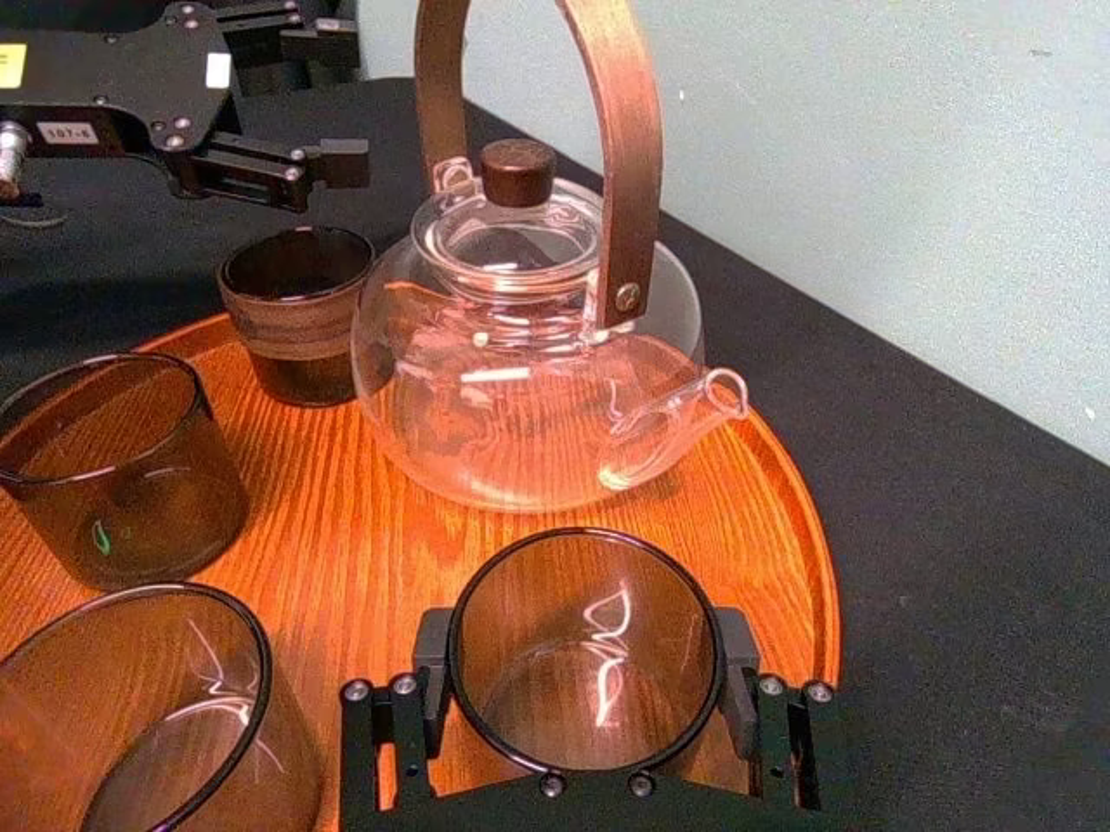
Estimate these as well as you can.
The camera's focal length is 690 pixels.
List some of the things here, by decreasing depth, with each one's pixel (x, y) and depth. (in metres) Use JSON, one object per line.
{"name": "round wooden tray", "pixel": [339, 555], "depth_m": 0.252}
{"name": "glass teapot", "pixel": [531, 344], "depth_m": 0.226}

